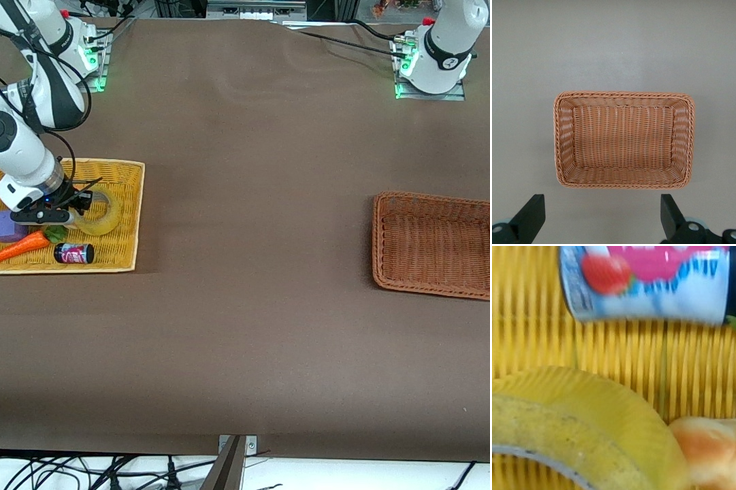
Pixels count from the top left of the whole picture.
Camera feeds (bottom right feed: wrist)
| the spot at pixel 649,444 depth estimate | 0.131 m |
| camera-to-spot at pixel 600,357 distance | 0.201 m |
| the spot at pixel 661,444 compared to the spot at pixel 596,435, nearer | the spot at pixel 596,435 |
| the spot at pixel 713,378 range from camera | 0.194 m |
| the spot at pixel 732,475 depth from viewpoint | 0.168 m |
